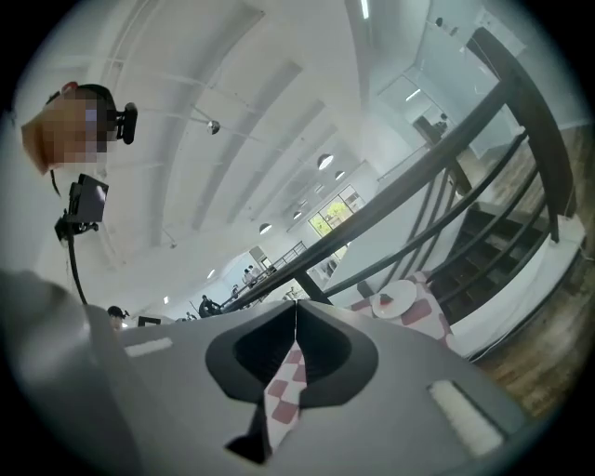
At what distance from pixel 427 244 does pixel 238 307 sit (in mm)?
2404

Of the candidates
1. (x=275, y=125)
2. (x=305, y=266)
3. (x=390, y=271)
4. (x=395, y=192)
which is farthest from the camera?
(x=275, y=125)

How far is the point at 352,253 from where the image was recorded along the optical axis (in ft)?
6.745

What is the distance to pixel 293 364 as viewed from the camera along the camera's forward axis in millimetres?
430

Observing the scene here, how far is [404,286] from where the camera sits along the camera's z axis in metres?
0.399

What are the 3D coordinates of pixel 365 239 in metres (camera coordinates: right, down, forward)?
(0.971, 0.072, 1.939)

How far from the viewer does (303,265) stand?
685 millimetres

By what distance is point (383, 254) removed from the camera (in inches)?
73.19

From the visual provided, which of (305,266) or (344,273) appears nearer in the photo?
(305,266)

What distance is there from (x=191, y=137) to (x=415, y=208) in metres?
3.895

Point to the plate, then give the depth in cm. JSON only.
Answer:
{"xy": [395, 298], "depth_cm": 39.3}

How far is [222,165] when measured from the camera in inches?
125.07

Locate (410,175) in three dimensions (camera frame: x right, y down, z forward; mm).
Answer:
(398, -211, 406)

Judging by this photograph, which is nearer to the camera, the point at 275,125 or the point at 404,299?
the point at 404,299

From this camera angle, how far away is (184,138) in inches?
73.07

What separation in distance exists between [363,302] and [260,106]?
151.91 inches

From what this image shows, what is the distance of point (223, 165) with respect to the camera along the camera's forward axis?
3.196 m

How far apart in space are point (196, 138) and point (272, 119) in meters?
1.876
